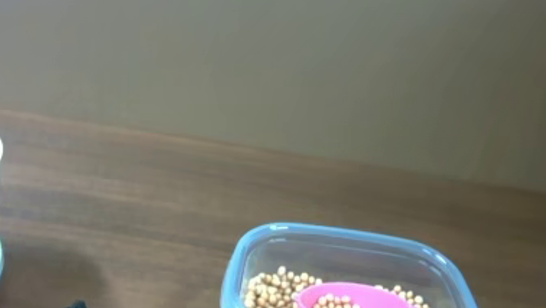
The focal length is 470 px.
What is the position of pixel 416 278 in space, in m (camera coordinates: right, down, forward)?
(0.108, 0.093, 0.340)

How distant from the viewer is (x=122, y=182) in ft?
1.68

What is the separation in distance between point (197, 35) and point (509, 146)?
0.44m

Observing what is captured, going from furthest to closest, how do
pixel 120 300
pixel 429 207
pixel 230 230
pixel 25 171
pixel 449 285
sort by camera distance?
pixel 429 207 > pixel 25 171 > pixel 230 230 > pixel 120 300 > pixel 449 285

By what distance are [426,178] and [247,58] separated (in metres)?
0.29

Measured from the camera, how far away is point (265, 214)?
0.49 meters

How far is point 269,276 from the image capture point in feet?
1.12

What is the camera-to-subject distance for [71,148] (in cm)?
56.5

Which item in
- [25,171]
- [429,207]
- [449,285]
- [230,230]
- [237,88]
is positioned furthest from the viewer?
[237,88]

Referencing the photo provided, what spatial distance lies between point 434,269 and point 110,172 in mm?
359

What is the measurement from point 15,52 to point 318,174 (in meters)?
0.40

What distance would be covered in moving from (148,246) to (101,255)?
3.8 centimetres

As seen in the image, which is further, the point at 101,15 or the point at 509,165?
the point at 509,165

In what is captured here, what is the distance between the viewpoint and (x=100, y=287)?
368 millimetres

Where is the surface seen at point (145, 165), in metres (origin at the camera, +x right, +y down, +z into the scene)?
(-0.144, 0.013, 0.553)

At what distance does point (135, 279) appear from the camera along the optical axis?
381mm

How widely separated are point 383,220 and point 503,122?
23.9cm

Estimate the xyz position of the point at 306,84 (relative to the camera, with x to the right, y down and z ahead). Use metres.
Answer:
(0.045, -0.089, 0.601)

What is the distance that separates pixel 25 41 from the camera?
0.60 metres

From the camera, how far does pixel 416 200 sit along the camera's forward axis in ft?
1.85

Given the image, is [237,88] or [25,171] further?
[237,88]

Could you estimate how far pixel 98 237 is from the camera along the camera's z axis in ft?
1.39
